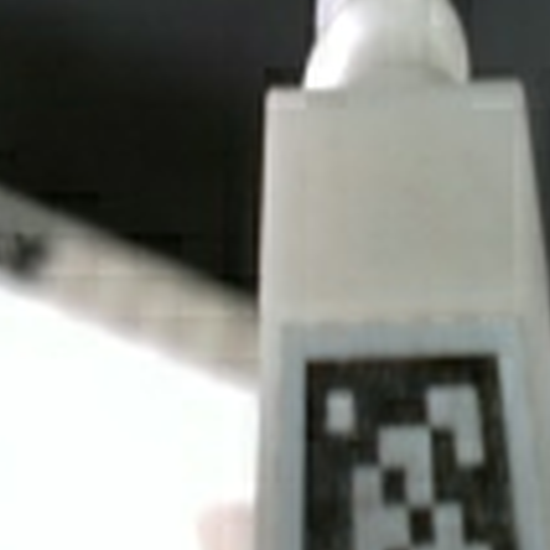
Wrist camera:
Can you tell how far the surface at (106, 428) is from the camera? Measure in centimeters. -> 18.8
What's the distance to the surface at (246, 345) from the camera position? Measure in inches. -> 6.6
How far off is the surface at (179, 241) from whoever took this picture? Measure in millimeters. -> 184
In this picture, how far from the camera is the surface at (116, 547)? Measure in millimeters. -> 192
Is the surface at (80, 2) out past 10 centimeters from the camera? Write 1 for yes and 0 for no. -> 1
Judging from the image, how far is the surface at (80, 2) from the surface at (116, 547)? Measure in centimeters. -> 6.9
